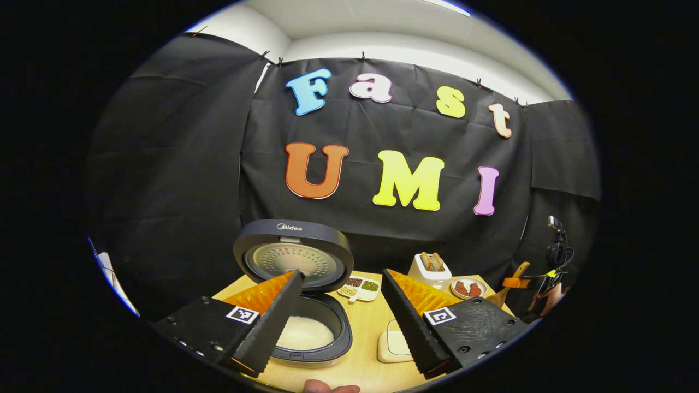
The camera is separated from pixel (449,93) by 69.1 centimeters.
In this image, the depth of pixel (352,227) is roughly 84.3 centimeters.
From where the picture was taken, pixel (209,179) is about 63.1 centimeters away.
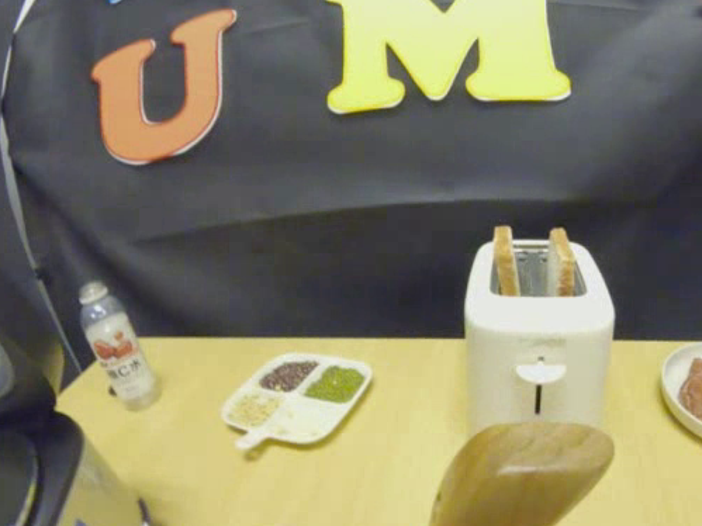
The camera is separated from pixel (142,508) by 32.1 centimeters.
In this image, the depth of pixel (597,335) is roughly 30.8 centimeters.
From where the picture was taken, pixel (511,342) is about 32.6 centimeters away.
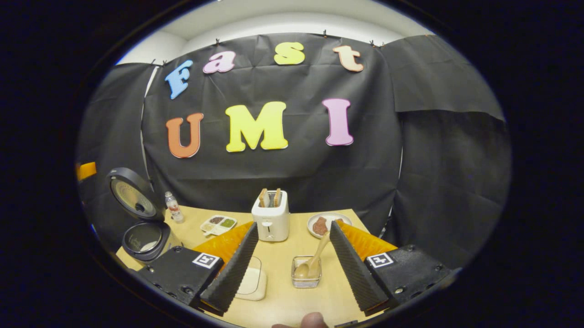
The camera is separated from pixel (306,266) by 30.6 centimeters.
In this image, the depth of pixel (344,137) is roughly 81.7 centimeters.
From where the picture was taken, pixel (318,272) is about 28.7 centimeters away.
